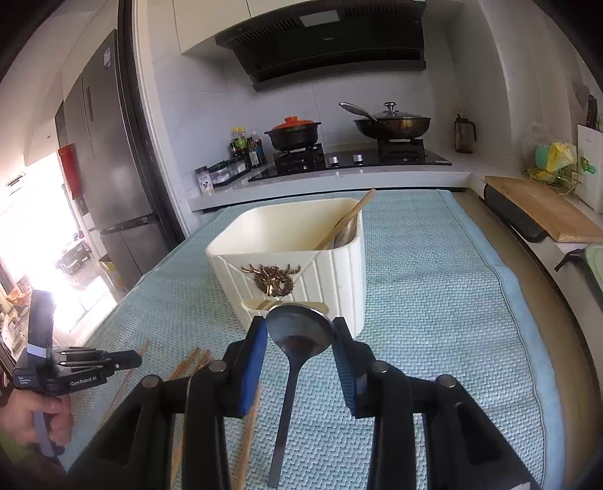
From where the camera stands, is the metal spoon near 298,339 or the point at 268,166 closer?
The metal spoon near 298,339.

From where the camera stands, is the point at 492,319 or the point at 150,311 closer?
The point at 492,319.

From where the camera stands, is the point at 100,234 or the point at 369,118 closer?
The point at 369,118.

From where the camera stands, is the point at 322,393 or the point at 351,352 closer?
The point at 351,352.

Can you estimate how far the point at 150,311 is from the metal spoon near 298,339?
394 mm.

